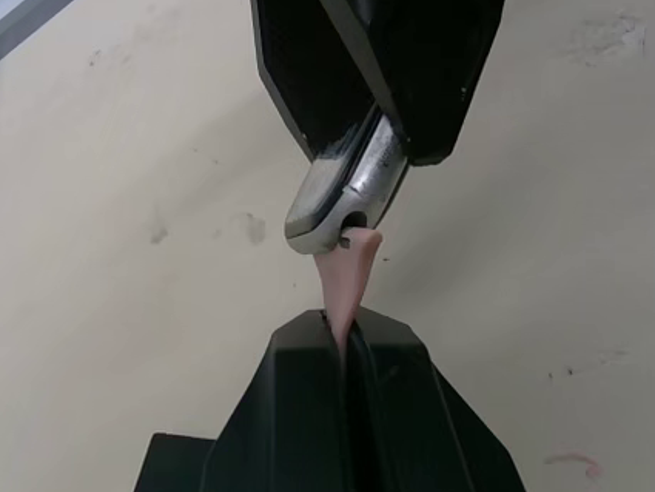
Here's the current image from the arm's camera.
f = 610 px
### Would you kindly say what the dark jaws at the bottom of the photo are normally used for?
Gripping and holding objects

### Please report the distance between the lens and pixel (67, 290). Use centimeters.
Estimated at 27.9 centimeters.

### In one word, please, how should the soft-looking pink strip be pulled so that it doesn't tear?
Gently

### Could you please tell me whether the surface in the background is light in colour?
Yes, the background surface is light in colour.

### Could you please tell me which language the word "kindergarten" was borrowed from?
German

